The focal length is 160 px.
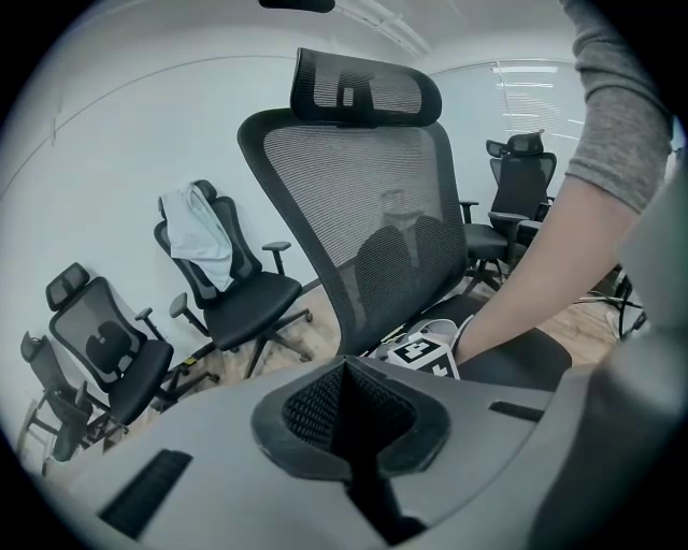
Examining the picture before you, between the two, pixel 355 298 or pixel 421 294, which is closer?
pixel 355 298

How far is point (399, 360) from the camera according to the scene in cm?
18.8

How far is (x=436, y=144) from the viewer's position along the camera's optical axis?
32.4 cm

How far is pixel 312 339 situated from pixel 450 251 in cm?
93.6

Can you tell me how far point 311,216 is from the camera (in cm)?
25.0

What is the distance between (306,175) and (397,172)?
0.640 feet

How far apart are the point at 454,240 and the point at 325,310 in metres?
1.019

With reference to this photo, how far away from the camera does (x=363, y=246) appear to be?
29.6 cm

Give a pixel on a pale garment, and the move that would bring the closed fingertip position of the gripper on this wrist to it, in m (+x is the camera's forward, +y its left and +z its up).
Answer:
(204, 239), offset (0.618, 0.773, 0.266)

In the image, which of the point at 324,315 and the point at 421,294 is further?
the point at 324,315

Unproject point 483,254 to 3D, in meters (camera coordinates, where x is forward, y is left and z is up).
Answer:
(0.779, -0.827, 0.138)

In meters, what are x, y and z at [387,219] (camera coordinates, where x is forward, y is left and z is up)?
(0.309, -0.089, 0.116)

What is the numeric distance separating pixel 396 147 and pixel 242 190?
3.418 feet

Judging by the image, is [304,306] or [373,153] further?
[304,306]

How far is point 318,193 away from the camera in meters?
0.252

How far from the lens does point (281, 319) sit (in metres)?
1.072

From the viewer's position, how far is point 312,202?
249 millimetres

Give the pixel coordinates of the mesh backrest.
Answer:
(366, 193)

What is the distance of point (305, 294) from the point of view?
4.720 ft
